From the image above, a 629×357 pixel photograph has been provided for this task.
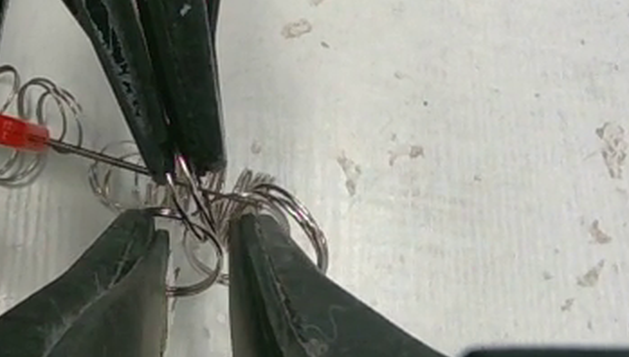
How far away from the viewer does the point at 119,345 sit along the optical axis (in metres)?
0.093

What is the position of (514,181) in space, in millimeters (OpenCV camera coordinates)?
(69, 0, 287)

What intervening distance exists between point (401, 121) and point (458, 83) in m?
0.029

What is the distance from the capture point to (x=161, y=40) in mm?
126

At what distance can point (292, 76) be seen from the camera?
28.5 cm

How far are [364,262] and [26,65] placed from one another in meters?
0.136

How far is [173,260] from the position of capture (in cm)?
25.2

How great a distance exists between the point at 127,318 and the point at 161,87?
4.6cm

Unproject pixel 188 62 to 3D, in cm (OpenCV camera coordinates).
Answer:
(-2.1, -1.9, 12.8)

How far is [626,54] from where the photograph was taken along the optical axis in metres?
0.318

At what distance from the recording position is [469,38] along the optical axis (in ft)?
1.005

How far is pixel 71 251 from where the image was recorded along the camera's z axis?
9.67 inches

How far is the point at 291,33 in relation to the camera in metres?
0.291

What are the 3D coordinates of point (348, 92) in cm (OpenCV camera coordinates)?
(1.2, -3.1, 28.7)

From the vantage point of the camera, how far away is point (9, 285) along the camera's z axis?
9.36 inches

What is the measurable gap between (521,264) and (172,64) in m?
0.181

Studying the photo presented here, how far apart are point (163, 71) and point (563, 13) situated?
231 millimetres
